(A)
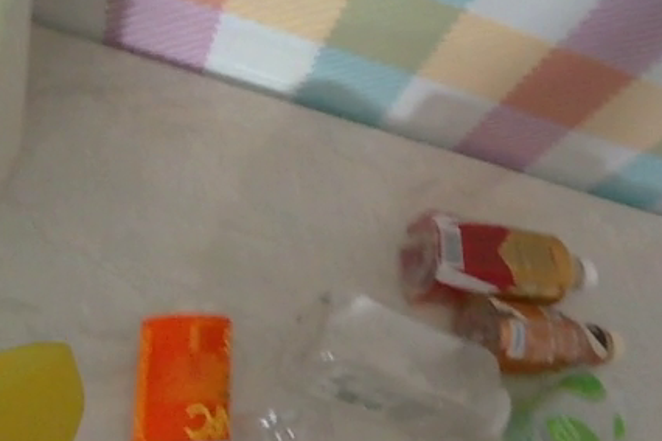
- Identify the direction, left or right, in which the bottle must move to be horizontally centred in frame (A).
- Left
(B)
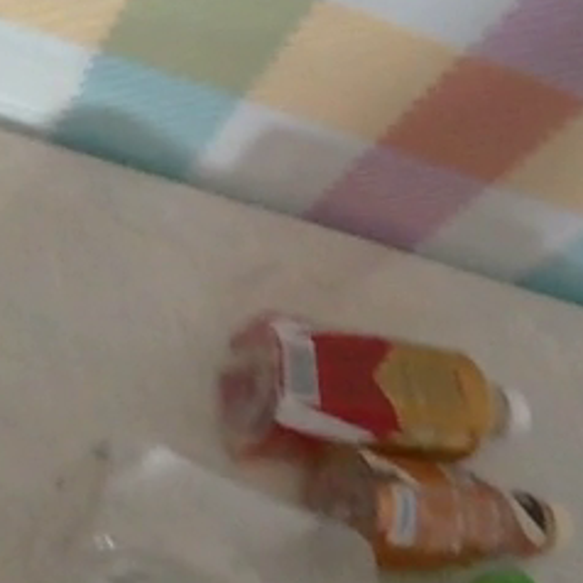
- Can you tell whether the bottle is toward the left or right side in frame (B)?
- Right
